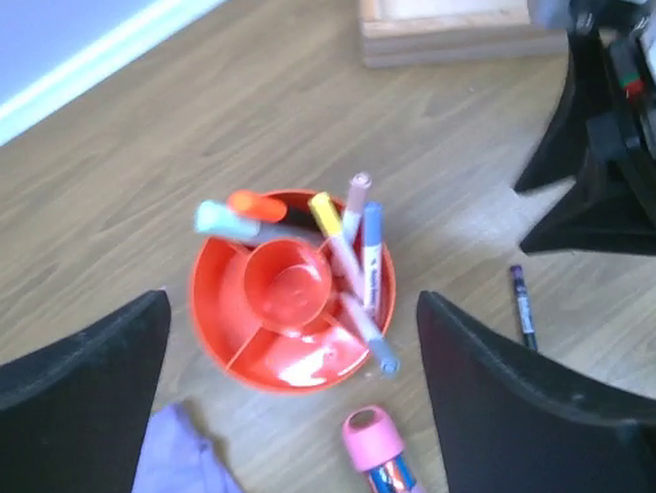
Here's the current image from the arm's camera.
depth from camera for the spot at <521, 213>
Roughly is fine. 47 centimeters
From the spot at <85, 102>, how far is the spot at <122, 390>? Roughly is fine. 50 centimeters
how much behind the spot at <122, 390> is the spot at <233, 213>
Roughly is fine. 26 centimeters
